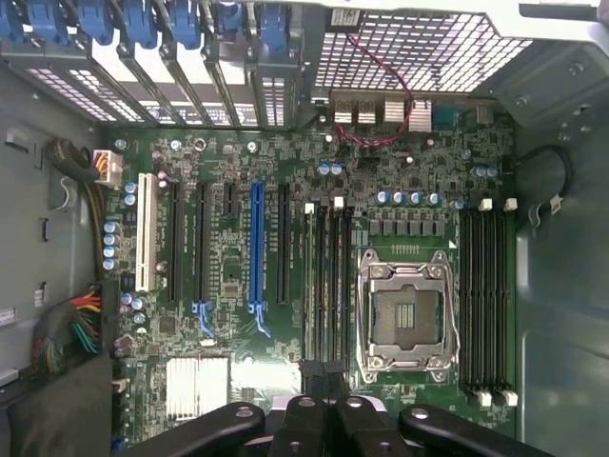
**how far away is the ram at [309, 286] from the camera in this shot
(a) 29.1 cm
(b) 20.1 cm**
a

**how far away is the point at [432, 252] from the camera in this shot
(a) 29.8 cm
(b) 51.2 cm
(c) 87.8 cm
(d) 150.6 cm**
a

**how far away is the point at [468, 412] from the camera in this shot
(a) 15.9 cm
(b) 29.6 cm**
b

**how far away is the point at [110, 168] from the camera in this shot
(a) 16.8 cm
(b) 66.9 cm
(c) 26.6 cm
(d) 42.2 cm**
c

**how far away is the point at [242, 357] from the camera in this shot
(a) 17.0 cm
(b) 28.7 cm**
b

**how far away is the point at [73, 111] from the camera in this shot
(a) 25.2 cm
(b) 14.1 cm**
a

**What is the distance between the camera and the point at [581, 234]?
(a) 50.9 cm
(b) 24.1 cm**
b

